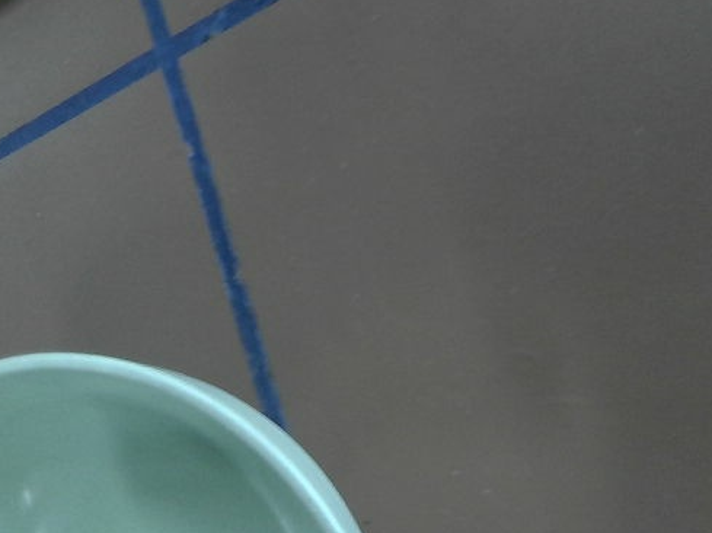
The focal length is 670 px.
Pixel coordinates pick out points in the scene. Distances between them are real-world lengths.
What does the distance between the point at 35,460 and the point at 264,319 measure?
4.52 inches

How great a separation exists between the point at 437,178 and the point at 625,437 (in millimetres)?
109

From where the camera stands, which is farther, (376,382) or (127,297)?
(127,297)

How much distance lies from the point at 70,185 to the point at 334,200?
0.139 m

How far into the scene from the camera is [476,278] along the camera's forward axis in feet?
0.795

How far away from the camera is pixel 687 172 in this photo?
216mm

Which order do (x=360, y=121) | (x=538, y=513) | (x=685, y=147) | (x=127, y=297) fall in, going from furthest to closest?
(x=127, y=297) > (x=360, y=121) > (x=538, y=513) > (x=685, y=147)

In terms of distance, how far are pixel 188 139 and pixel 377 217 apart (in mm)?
95

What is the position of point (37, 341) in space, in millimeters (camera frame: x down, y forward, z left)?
(37, 329, 159)

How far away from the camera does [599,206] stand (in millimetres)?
226

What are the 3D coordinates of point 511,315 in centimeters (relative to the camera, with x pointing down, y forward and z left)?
(1.7, 23.8, -5.4)

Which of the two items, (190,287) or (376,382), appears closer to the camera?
(376,382)

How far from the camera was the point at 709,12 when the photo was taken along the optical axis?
0.696 feet

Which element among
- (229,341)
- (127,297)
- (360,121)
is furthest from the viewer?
(127,297)

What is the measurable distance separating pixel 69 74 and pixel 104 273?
3.76 inches

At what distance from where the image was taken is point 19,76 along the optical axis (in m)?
0.328

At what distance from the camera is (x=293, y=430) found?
273 millimetres

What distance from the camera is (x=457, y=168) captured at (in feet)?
0.800

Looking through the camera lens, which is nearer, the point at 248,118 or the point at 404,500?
the point at 404,500

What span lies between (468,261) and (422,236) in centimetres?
1.9

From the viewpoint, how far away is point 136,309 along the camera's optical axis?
0.996ft

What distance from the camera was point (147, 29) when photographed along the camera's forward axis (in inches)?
11.66

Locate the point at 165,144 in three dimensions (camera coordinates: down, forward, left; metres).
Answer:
(-0.054, 0.294, 0.084)
